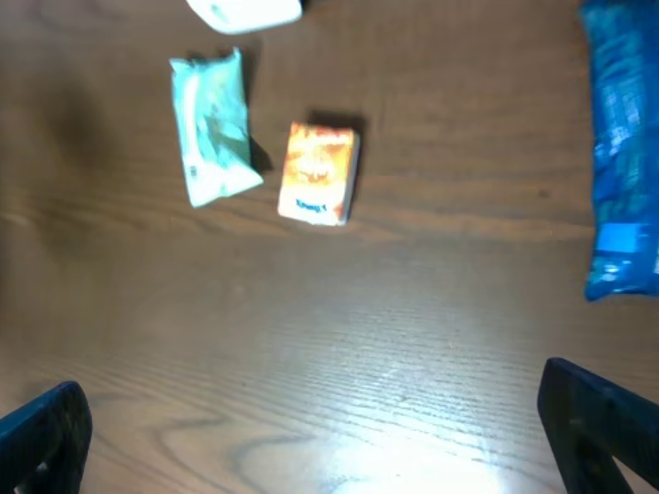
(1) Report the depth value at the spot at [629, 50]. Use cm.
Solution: 27.0
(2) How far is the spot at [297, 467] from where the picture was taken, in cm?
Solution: 40.2
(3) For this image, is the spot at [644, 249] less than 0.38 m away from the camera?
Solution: yes
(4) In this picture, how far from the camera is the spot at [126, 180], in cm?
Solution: 45.0
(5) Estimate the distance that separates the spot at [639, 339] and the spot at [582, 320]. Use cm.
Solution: 3.4
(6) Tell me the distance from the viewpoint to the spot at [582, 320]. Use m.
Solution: 0.315
